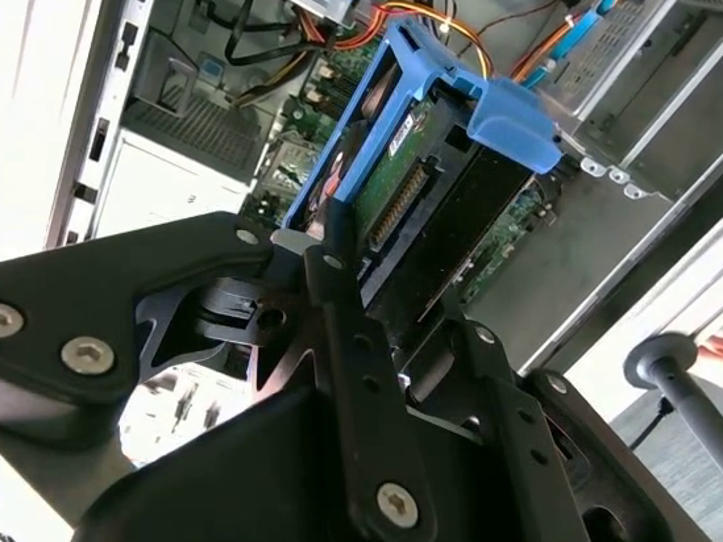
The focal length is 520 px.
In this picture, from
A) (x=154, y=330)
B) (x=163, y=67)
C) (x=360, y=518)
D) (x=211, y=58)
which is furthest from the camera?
(x=211, y=58)

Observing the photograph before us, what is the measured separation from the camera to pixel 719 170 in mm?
309

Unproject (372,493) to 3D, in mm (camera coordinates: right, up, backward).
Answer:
(1, -28, -64)

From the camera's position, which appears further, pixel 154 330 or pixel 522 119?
pixel 522 119

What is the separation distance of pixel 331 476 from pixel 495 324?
0.43 metres

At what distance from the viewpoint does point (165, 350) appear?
4.04 inches

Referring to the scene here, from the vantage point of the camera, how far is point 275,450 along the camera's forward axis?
0.07m

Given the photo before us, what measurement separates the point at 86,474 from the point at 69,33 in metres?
0.45

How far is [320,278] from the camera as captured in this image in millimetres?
107

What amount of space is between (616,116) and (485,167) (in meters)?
0.40

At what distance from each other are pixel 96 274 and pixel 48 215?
0.27 metres

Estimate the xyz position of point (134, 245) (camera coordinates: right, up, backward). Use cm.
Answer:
(-4.0, 0.5, -9.1)

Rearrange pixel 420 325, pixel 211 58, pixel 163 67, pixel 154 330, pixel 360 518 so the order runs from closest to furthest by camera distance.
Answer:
pixel 360 518, pixel 154 330, pixel 420 325, pixel 163 67, pixel 211 58

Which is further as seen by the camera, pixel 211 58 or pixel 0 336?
pixel 211 58

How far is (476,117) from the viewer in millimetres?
113

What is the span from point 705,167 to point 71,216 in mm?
380

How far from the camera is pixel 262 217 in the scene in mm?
475

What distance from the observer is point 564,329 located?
1.210 feet

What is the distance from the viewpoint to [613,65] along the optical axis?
0.30m

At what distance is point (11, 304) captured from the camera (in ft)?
0.22

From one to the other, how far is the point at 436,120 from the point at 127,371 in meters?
0.09

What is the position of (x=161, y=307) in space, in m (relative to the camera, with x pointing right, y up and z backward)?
(-0.035, -0.006, -0.090)

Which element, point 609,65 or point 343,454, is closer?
point 343,454
